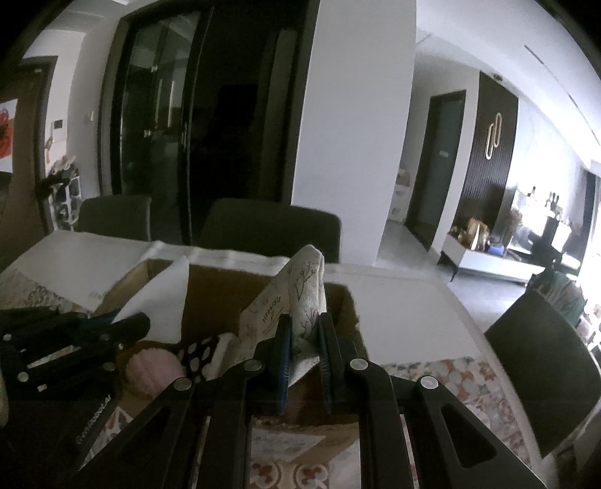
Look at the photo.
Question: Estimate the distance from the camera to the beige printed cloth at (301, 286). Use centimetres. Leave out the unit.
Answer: 12.7

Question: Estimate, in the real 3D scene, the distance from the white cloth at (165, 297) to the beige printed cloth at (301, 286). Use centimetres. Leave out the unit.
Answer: 10.5

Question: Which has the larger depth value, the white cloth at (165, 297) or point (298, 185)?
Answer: point (298, 185)

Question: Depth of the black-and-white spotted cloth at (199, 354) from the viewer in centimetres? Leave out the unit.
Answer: 23.5

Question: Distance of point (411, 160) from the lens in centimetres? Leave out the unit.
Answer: 308.8

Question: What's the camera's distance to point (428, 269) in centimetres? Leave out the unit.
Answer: 222.8

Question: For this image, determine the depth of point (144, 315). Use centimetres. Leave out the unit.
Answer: 13.2

